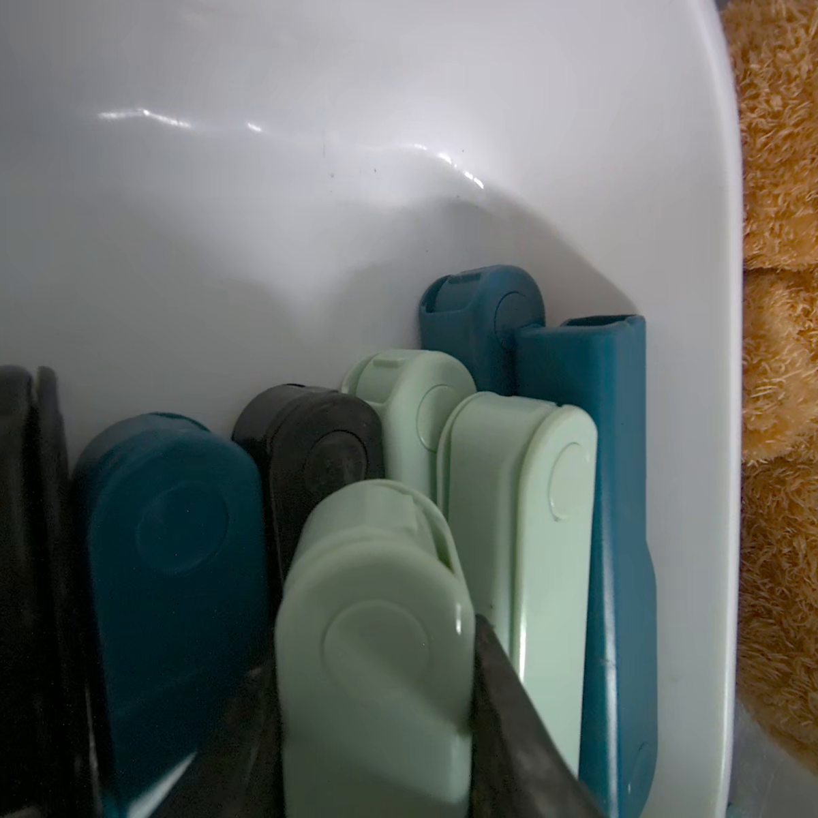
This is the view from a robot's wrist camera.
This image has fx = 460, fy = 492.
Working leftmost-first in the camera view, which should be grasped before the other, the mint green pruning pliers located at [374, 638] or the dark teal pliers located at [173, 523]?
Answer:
The dark teal pliers
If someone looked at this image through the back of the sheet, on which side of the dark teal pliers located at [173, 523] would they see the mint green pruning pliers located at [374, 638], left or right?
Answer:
Left
